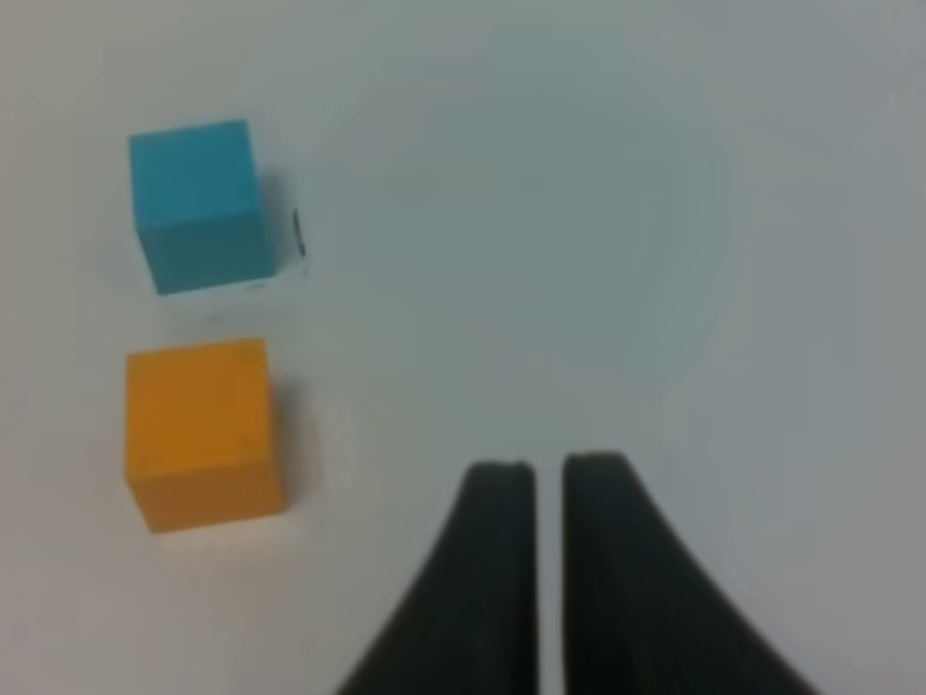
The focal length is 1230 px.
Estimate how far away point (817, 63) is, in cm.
51.1
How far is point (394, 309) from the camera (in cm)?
42.8
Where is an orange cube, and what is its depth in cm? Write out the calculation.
Pixel: (201, 462)
Edges: (188, 347), (210, 524)
Size in the image = √((210 - 188)² + (524 - 347)²) = 178 px
True size ≈ 5.3 cm
Depth = focal length × true size / size in the image = 1230 × 5.3 / 178 = 36.6 cm
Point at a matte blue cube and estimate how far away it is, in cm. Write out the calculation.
Pixel: (197, 197)
Edges: (186, 128), (213, 284)
Size in the image = √((213 - 186)² + (284 - 128)²) = 158 px
True size ≈ 5.4 cm
Depth = focal length × true size / size in the image = 1230 × 5.4 / 158 = 42.0 cm
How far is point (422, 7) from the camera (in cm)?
52.7
